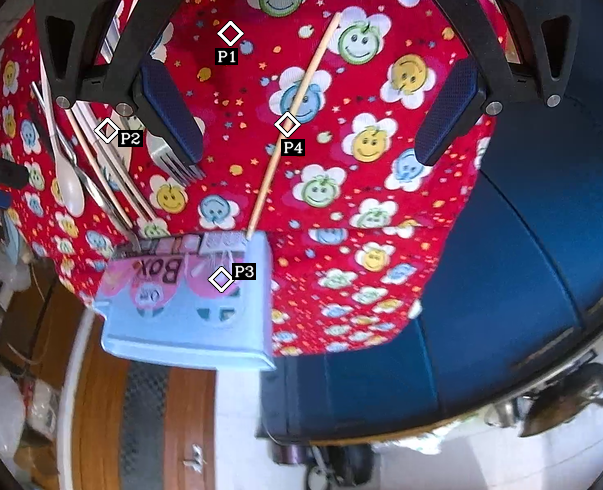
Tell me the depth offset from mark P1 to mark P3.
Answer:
3 inches
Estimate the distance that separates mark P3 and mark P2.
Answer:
6 inches
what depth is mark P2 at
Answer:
5 inches
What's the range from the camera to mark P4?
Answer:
6 inches
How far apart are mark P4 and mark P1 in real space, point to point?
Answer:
3 inches
